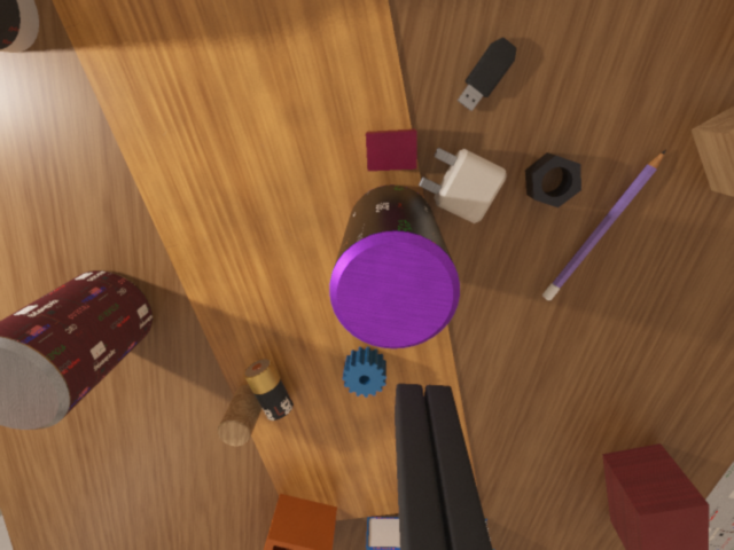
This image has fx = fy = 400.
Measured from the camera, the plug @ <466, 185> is 10.8 inches away.
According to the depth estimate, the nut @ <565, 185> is 11.3 inches from the camera.
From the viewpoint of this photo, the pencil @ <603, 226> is 11.9 inches away.
